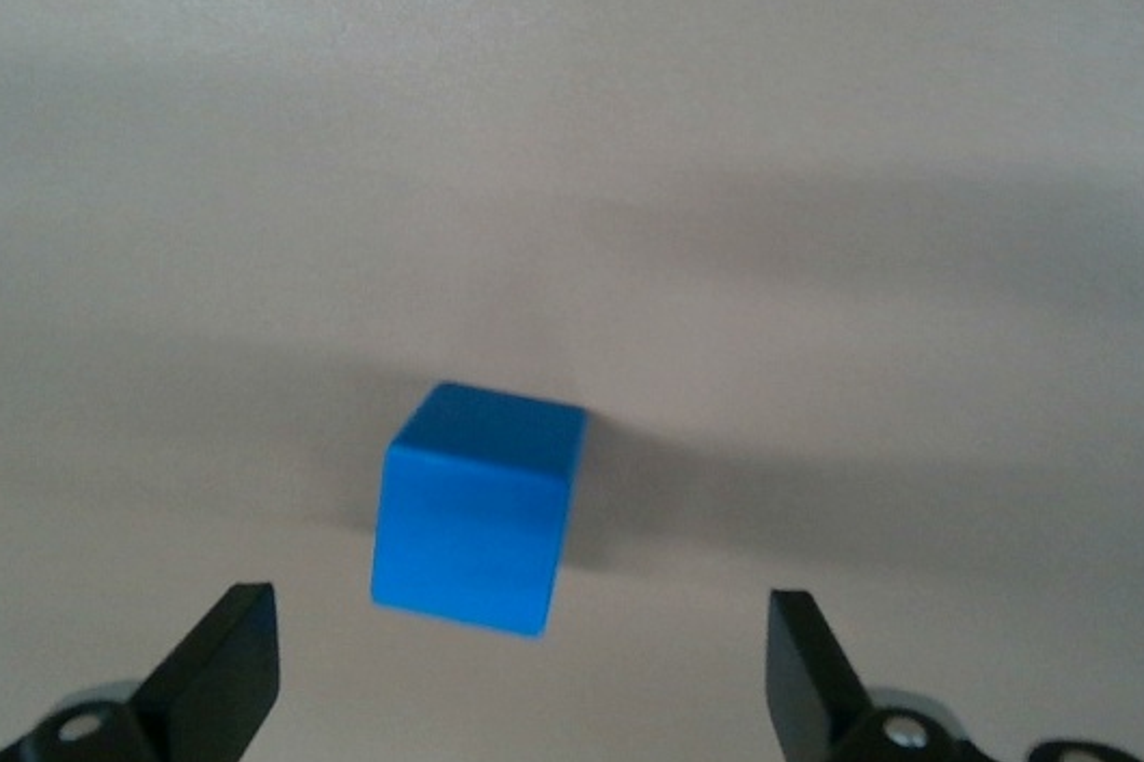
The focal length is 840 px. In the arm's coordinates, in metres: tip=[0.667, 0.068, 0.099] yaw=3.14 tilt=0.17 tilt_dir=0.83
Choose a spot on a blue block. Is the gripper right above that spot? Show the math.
Blue block: pixel (482, 463)
Going straight down, the gripper lands at: (560, 504)
Offset right in the image: about -0.019 m
Offset up in the image: about 0.010 m
Image right, in the arm's axes = (cos(yaw), sin(yaw)) = (cos(3.14), sin(3.14)) = (-1.000, 0.002)
Image up, in the arm's axes = (-sin(yaw), cos(yaw)) = (-0.002, -1.000)
Move = offset right * image right + offset up * image up = -0.019 * (-1.000, 0.002) + 0.010 * (-0.002, -1.000) = (0.019, -0.010) m
Target = tip + move = (0.667, 0.068) + (0.019, -0.010) = (0.686, 0.058) m
Distance to move = sqrt(0.019^2 + (-0.010)^2) = 0.021 m
Lined up (within 0.02 m)? 0.021 >= 0.02, so no
